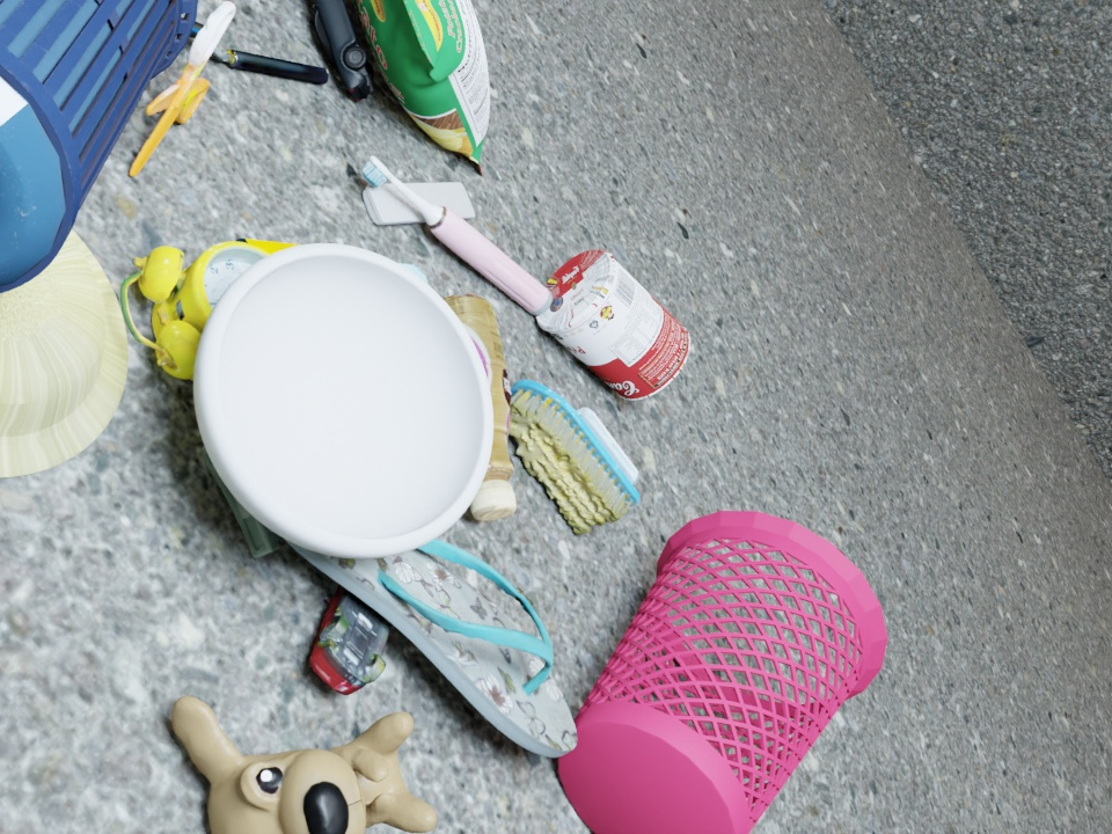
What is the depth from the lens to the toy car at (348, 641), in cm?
63.2
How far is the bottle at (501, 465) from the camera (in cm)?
78.2
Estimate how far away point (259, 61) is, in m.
0.78
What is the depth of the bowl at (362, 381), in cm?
59.4
